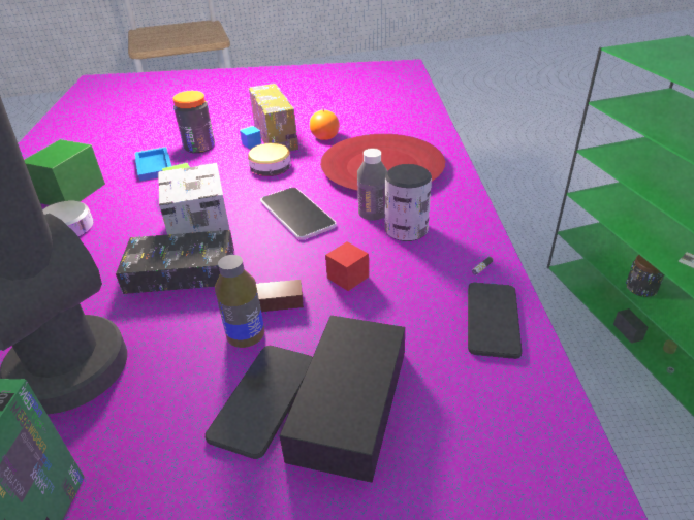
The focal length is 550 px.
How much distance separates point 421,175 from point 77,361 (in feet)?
1.800

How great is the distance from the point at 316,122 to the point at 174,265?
0.516 meters

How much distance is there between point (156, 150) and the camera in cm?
119.1

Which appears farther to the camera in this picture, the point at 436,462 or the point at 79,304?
the point at 79,304

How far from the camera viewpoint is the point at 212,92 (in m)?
1.487

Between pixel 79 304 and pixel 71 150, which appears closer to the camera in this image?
pixel 79 304

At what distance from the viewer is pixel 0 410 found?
474 mm

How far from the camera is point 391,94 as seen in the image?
1.434 meters

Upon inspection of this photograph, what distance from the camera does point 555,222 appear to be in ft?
6.784

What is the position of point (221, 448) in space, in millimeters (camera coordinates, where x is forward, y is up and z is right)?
(619, -211, -140)

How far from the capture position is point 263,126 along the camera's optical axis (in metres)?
1.176

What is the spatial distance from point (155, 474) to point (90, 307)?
12.57 inches

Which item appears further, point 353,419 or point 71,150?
point 71,150

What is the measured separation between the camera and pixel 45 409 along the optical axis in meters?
0.657

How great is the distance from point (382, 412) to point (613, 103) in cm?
127.1

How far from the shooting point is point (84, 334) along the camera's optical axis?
0.677 m

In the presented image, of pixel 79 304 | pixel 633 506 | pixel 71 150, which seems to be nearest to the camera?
pixel 633 506

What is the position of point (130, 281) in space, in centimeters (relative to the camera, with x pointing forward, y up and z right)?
(82.4, -3.1, -32.0)

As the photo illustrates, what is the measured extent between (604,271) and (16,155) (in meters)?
1.518

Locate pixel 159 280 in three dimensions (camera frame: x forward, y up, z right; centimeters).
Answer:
(82.7, -3.0, -27.9)

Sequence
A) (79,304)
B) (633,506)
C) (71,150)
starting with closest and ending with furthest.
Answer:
(633,506), (79,304), (71,150)

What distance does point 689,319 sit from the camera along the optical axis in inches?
56.31

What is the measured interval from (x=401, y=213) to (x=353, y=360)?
31.4cm
